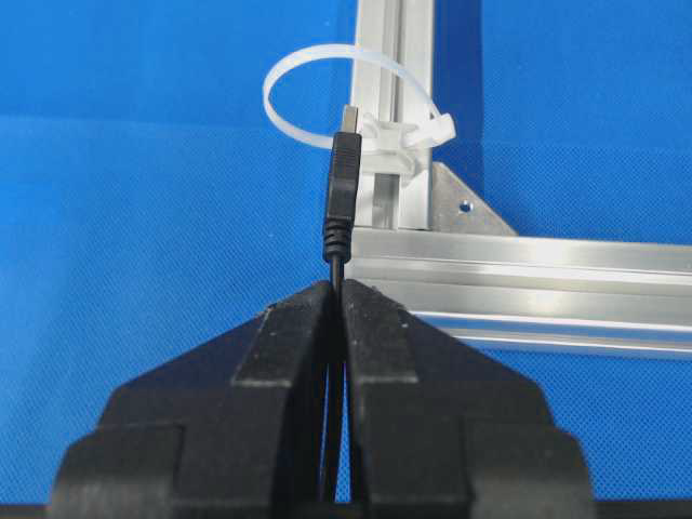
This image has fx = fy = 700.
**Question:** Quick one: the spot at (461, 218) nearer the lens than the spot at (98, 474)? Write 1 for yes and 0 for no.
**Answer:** 0

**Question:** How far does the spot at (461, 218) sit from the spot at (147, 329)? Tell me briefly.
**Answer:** About 11.2 centimetres.

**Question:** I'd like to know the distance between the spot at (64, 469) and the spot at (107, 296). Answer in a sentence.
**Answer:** The distance is about 18.8 centimetres.

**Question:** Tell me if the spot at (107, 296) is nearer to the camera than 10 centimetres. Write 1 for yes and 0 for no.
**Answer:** 0

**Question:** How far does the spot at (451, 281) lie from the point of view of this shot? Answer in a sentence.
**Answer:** It's roughly 21.8 centimetres from the lens.

